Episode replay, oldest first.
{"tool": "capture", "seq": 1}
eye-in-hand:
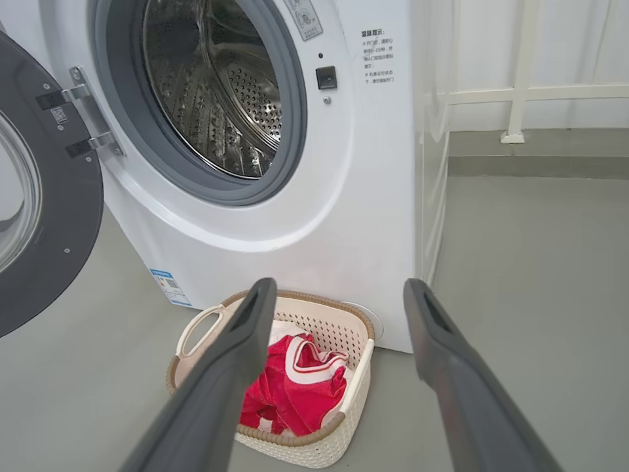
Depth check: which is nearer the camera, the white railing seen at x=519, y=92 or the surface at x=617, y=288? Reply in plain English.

The white railing seen at x=519, y=92 and the surface at x=617, y=288 differ in depth, and the closer of them is the surface at x=617, y=288.

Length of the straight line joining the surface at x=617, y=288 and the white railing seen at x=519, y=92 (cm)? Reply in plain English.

As the crow flies, the surface at x=617, y=288 to the white railing seen at x=519, y=92 is 73.3 centimetres.

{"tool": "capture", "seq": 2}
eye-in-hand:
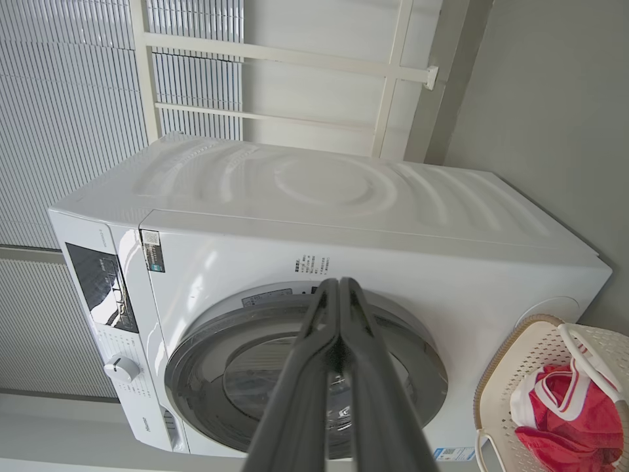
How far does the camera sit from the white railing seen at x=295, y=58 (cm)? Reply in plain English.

The picture puts the white railing seen at x=295, y=58 at a depth of 112.7 centimetres.

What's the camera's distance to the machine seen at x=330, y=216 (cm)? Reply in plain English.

Relative to the camera, the machine seen at x=330, y=216 sits at a depth of 51.0 centimetres.

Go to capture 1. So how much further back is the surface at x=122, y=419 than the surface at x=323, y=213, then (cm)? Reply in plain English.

Behind the surface at x=323, y=213, at a greater camera distance, sits the surface at x=122, y=419, by 13.3 centimetres.

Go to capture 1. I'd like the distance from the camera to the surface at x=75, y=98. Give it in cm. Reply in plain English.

The camera is separated from the surface at x=75, y=98 by 51.3 centimetres.

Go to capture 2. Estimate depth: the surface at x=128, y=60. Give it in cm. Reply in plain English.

The range from the camera to the surface at x=128, y=60 is 125.5 centimetres.

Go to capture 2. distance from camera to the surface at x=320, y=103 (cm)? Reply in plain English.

The camera is separated from the surface at x=320, y=103 by 130.5 centimetres.

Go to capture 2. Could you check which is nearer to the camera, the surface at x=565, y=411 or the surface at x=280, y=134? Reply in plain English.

Comparing the surface at x=565, y=411 with the surface at x=280, y=134, the nearer to the camera is the surface at x=565, y=411.

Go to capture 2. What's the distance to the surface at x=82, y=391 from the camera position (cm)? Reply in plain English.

Relative to the camera, the surface at x=82, y=391 sits at a depth of 202.3 centimetres.

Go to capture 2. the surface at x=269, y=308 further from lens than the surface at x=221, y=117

no

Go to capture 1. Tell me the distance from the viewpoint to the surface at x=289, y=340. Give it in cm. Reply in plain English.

The surface at x=289, y=340 appears at a camera distance of 51.7 centimetres.

